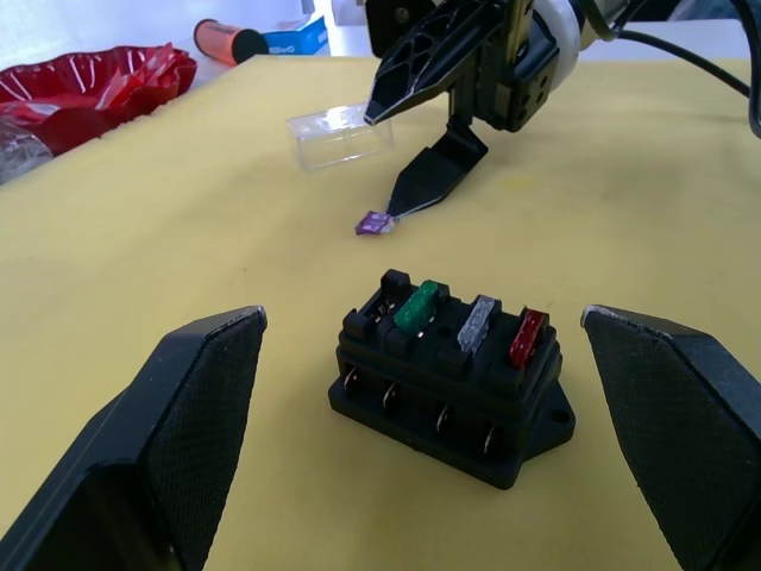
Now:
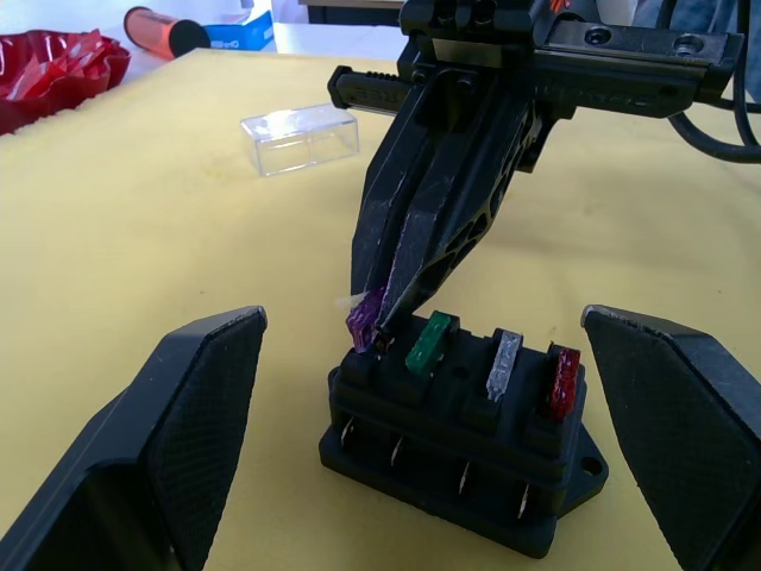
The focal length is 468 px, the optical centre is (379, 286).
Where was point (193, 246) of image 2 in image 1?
[240, 231]
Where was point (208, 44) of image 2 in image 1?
[267, 50]
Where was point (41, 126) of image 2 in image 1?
[121, 131]
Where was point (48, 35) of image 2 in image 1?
[129, 50]
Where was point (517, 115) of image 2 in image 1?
moved
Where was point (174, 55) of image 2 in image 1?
[236, 62]
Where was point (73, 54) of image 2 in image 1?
[149, 65]
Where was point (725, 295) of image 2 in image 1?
[729, 277]
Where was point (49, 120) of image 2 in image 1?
[128, 125]
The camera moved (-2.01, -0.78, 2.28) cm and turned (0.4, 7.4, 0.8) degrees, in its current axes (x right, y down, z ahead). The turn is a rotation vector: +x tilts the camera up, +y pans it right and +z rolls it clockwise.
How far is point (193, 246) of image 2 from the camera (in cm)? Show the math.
In image 1: (240, 231)
Lens distortion: small
Corrected for the turn = (240, 231) rotated by (-0.4, -7.4, -0.8) degrees = (171, 234)
Parallax in x = 171 - 193 = -22 px
Pixels from centre = 171 - 379 = -208 px
Depth = (focal length · move right - pixels from centre · move ahead) / parallax = (468 · (-2.01) - (-208) · 2.28) / (-22) = (-940.68 - (-474.24)) / (-22) = -466.44 / (-22) = 21.2 cm
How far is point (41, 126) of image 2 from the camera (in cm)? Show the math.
In image 1: (121, 131)
Lens distortion: small
Corrected for the turn = (121, 131) rotated by (-0.4, -7.4, -0.8) degrees = (34, 126)
Parallax in x = 34 - 41 = -7 px, too small to triangulate
Depth by eye ≈ 33.5 cm
